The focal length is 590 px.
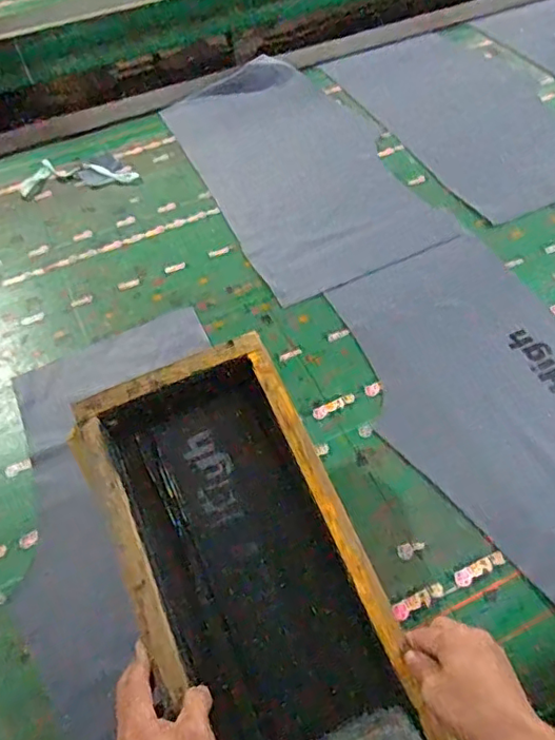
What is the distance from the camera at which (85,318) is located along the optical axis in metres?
0.904

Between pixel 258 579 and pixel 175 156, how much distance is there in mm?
865

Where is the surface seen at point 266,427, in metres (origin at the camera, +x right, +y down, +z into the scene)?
(-0.012, 0.063, 0.649)

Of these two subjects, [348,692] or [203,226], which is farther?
[203,226]

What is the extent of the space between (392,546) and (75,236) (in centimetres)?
74.5

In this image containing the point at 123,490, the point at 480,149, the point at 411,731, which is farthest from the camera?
the point at 480,149

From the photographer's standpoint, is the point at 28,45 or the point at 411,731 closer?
the point at 411,731

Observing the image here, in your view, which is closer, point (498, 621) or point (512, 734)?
point (512, 734)

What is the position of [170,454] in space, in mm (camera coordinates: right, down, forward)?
(-115, 90, 631)

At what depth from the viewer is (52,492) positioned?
72.6cm

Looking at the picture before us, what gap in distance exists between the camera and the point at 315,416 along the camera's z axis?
0.766m

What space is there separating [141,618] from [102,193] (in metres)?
0.812

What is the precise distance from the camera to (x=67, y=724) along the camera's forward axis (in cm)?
59.1

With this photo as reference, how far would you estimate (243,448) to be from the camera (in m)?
0.646

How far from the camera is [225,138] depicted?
1146 mm

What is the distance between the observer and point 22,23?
1.754 metres

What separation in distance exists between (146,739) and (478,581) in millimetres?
363

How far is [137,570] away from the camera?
547mm

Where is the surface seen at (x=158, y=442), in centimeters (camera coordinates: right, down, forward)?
(-12.7, 7.7, 63.0)

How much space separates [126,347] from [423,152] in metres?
1.017

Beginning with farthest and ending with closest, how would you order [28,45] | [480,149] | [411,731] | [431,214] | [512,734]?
[28,45] > [480,149] > [431,214] > [411,731] > [512,734]

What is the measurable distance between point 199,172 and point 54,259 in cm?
32.2

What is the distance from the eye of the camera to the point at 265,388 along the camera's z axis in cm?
62.6
